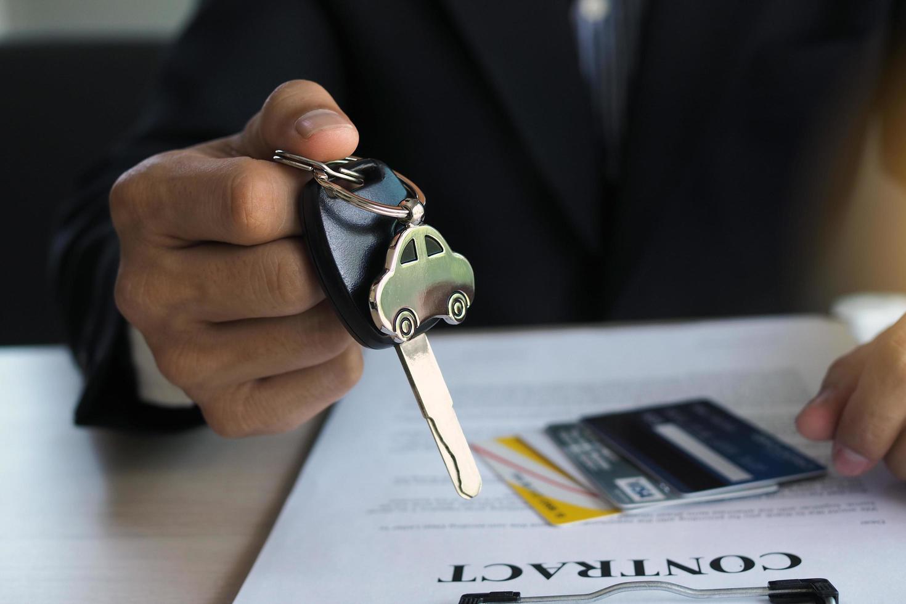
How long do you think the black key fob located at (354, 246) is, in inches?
about 1.7 in

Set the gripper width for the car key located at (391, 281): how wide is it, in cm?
about 3.4 cm

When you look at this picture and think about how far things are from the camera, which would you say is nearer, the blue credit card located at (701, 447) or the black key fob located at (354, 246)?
the black key fob

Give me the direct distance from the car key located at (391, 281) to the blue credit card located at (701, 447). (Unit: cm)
about 13.4 cm

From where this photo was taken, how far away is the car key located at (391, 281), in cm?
about 29.7 cm

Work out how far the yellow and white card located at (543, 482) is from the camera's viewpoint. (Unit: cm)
about 37.0 cm

